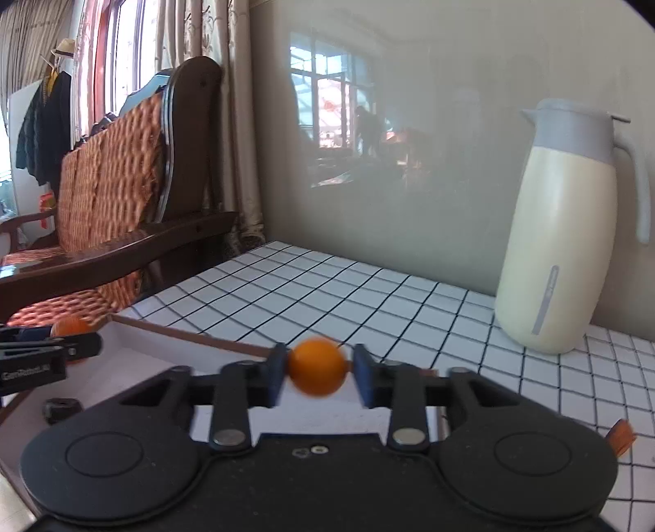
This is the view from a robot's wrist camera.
Between the cream jug at (560, 253) and the spot at (269, 494), the distance is thirty-two centimetres.
Between the smaller orange at (317, 366) and the spot at (84, 124), the one lying at greater depth is the spot at (84, 124).
The spot at (269, 494) sits four centimetres from the camera.
Comparing the spot at (408, 134) and the cream jug at (560, 253), the smaller distance from the camera belongs to the cream jug at (560, 253).
